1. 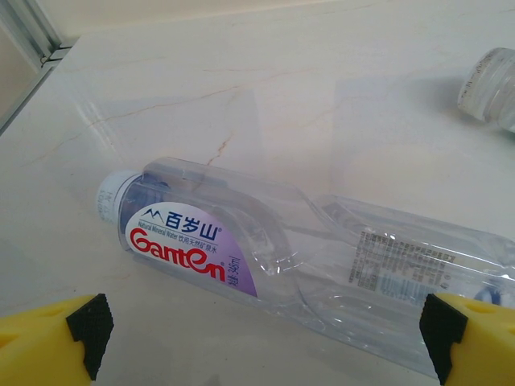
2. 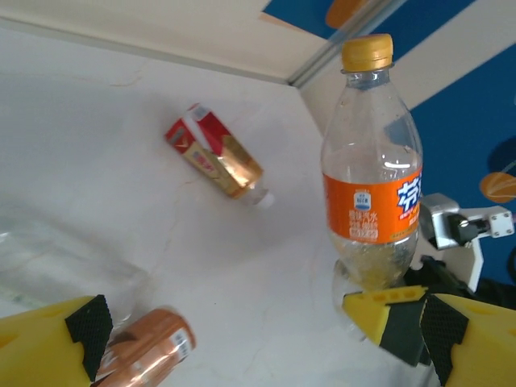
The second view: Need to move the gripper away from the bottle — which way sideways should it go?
left
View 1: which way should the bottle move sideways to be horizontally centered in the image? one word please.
left
